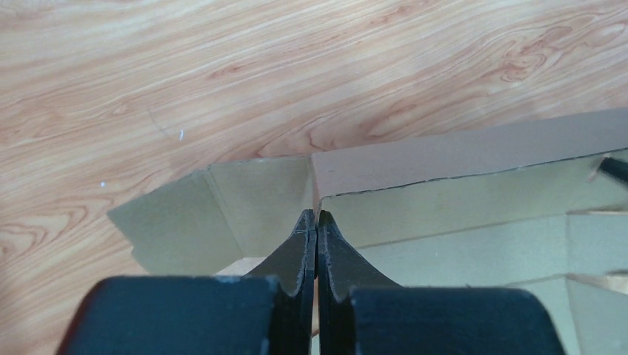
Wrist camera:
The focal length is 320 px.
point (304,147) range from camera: 0.241 metres
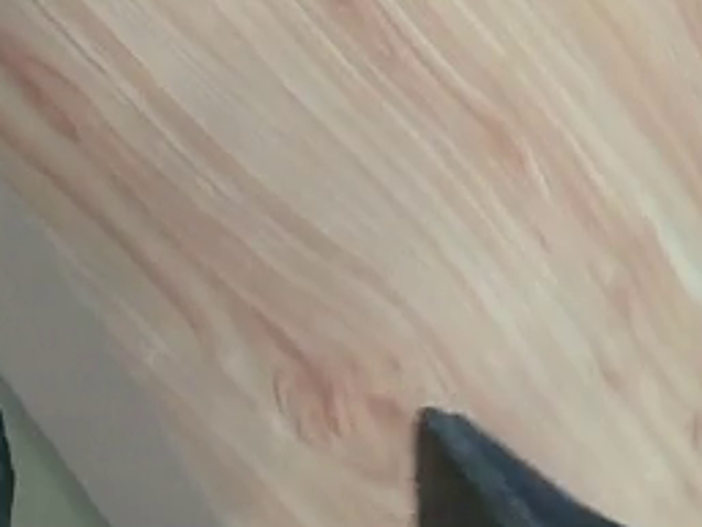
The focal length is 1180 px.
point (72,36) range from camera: 0.271 metres
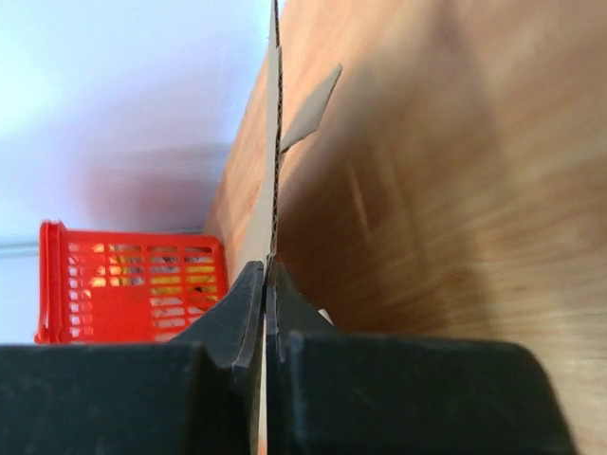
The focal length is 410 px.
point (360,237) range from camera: 0.248 metres
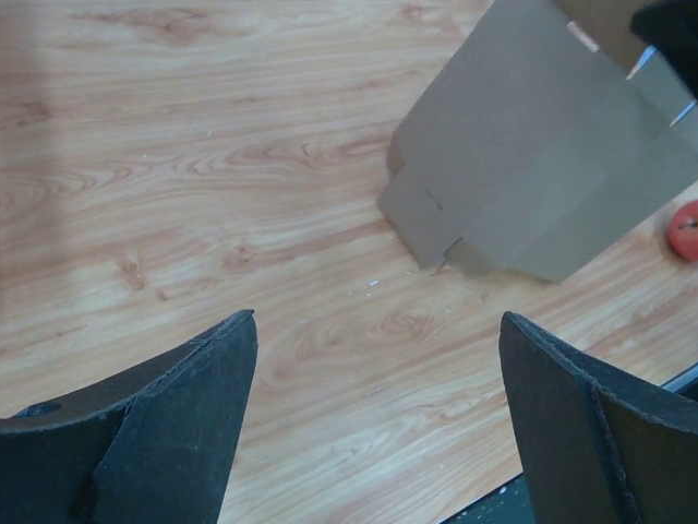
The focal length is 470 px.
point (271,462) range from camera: 0.369 metres
